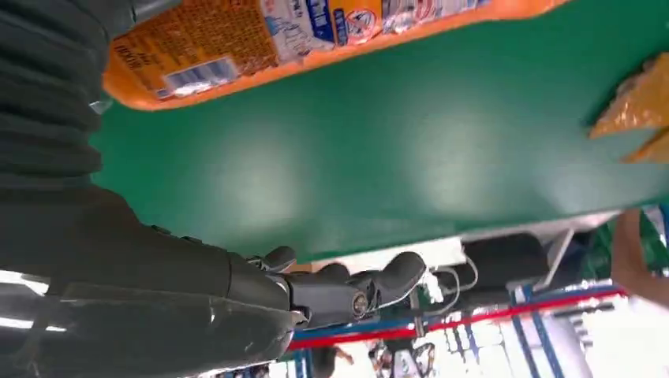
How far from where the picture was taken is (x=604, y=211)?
68.0 cm

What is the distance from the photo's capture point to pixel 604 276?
2.237 meters

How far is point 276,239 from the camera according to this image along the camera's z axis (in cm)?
54.0

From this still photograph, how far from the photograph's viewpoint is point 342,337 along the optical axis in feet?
7.312

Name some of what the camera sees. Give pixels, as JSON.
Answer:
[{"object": "bottle", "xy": [315, 31]}]
